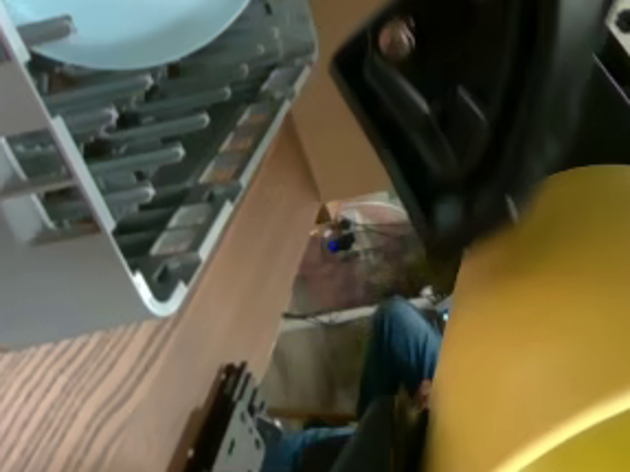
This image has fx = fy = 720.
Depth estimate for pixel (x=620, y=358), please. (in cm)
It's roughly 6.8 cm from the lens.
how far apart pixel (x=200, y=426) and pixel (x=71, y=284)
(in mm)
Just about 270 mm.
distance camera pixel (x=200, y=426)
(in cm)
Depth: 64.1 cm.
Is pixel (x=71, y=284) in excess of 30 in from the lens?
no
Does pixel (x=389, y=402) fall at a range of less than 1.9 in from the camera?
no
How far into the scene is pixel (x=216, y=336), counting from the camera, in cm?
Around 68.7 cm.
